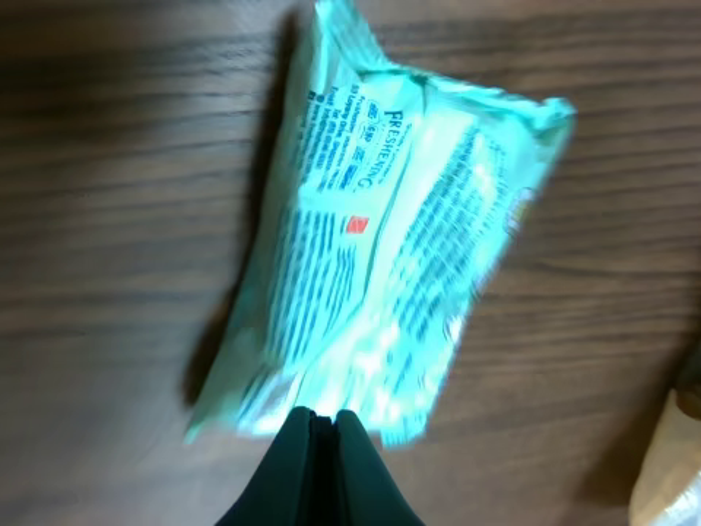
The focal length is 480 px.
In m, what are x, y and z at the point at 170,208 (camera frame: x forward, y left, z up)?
(0.129, 0.050, 0.015)

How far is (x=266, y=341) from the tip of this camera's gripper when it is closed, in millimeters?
41

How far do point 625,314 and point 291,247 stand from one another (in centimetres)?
17.3

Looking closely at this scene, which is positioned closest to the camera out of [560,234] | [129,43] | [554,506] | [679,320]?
[129,43]

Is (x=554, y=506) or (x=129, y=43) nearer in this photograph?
(x=129, y=43)

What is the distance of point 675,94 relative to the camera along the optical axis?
0.180 m

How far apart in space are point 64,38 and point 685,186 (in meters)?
0.226

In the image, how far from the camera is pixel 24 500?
147mm

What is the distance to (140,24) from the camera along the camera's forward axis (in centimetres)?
11.0

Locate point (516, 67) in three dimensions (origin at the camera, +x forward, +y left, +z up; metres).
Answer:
(0.152, -0.052, 0.061)

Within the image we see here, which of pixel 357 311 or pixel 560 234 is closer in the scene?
pixel 357 311

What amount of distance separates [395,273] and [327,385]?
39mm

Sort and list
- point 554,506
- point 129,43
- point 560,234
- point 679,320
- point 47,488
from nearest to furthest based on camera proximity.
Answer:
point 129,43 < point 47,488 < point 560,234 < point 679,320 < point 554,506

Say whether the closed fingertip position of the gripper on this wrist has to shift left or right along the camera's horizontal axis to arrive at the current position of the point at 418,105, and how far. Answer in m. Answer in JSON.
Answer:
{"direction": "right", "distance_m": 0.022}

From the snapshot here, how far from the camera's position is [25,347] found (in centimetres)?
12.9

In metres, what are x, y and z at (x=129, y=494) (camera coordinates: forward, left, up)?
(0.161, 0.078, -0.081)

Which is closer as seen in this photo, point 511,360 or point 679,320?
point 511,360

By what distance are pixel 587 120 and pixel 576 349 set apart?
10.2 cm

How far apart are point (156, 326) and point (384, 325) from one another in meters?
0.069

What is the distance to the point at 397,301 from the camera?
0.135 metres

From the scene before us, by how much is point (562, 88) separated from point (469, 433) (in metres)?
0.144

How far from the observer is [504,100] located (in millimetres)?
120

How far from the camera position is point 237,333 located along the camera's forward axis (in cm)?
13.8

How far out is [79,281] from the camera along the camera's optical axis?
128 mm

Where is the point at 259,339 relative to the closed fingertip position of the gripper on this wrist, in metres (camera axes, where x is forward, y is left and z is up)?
(0.037, 0.019, 0.012)

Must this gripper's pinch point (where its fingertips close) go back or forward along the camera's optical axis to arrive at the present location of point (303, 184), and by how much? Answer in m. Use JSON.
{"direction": "forward", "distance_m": 0.017}

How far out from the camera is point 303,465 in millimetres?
68
